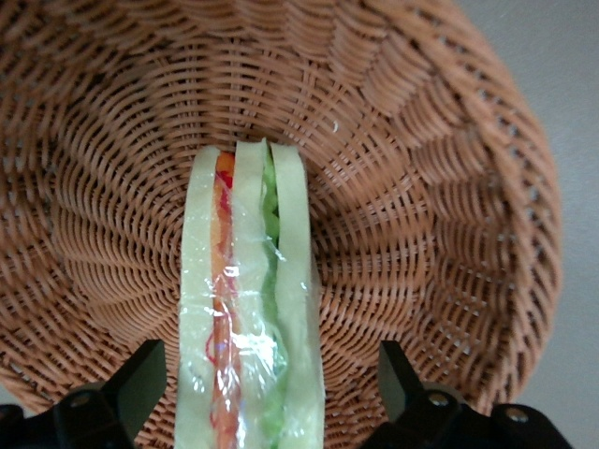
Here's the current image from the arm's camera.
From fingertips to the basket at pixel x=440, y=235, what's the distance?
Around 0.095 m, I'd say.

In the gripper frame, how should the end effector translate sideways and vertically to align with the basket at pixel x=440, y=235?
It's 0.080 m right and 0.047 m up.

